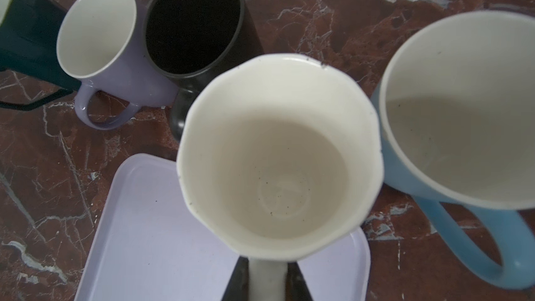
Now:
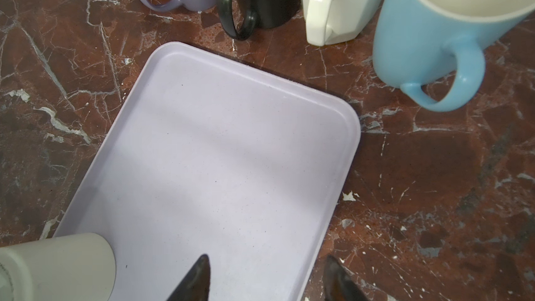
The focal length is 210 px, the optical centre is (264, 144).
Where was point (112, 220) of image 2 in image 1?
out of view
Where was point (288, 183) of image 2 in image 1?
out of view
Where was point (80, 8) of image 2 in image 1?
[37, 118]
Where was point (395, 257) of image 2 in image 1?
out of view
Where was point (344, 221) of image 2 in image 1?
out of view
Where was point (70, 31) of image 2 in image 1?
[30, 146]
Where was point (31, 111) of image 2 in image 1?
[0, 248]
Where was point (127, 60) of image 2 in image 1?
[94, 175]
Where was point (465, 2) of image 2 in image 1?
[474, 105]
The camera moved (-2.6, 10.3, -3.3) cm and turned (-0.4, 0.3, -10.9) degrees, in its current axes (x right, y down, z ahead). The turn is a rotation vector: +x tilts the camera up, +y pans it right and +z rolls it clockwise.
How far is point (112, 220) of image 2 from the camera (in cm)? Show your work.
Same point in image 1: out of view, so can't triangulate
Depth ≈ 24.5 cm
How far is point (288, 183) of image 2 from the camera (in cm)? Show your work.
Same point in image 1: out of view, so can't triangulate
Depth ≈ 21.6 cm
